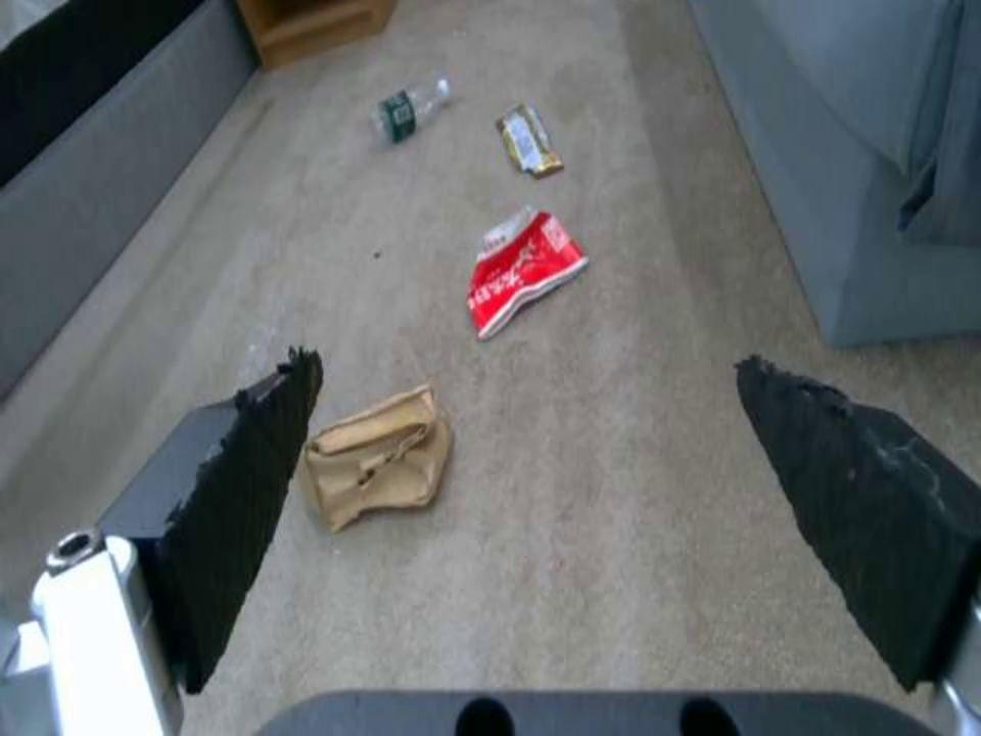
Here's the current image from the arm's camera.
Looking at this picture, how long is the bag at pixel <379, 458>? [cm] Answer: 15.9
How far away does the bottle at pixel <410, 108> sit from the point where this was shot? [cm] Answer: 100.8
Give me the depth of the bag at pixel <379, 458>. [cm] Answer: 51.4
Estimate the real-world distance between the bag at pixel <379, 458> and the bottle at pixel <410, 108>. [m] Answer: 0.681
